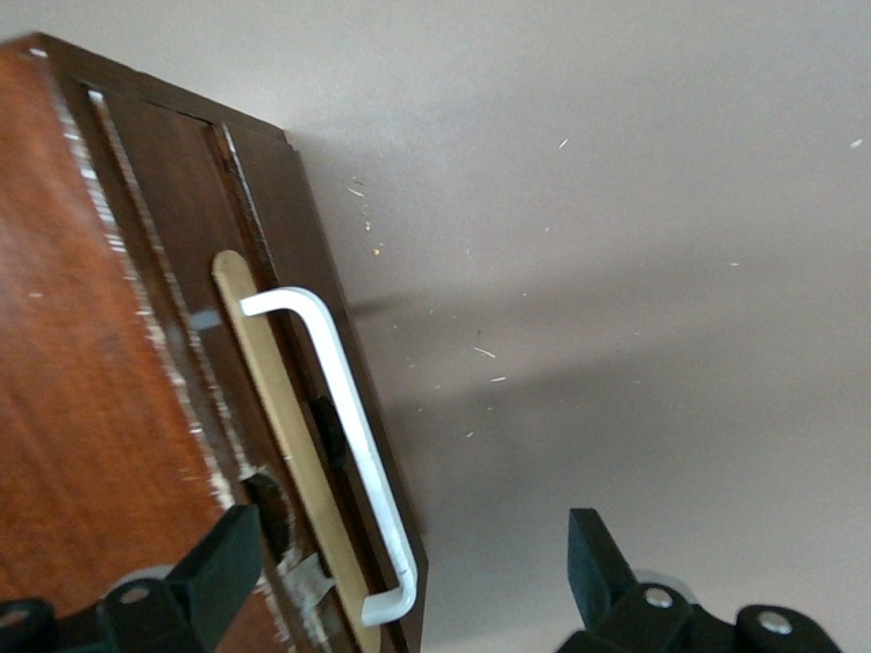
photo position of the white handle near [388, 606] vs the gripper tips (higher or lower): Lower.
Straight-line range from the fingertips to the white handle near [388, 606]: 0.10 meters.
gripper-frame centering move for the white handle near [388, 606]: Left 0.01 meters / down 0.07 meters.
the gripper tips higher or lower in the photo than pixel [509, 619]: Higher.
